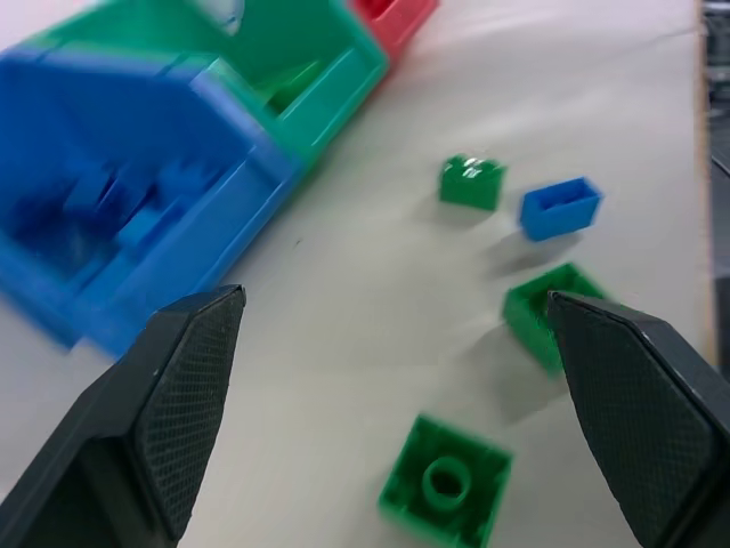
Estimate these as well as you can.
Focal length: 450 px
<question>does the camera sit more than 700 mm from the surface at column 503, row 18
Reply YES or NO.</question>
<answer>NO.</answer>
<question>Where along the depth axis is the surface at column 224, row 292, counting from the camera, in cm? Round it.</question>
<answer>9 cm.</answer>
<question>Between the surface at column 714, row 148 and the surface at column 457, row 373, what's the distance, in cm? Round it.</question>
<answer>20 cm.</answer>
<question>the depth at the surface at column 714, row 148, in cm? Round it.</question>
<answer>25 cm.</answer>
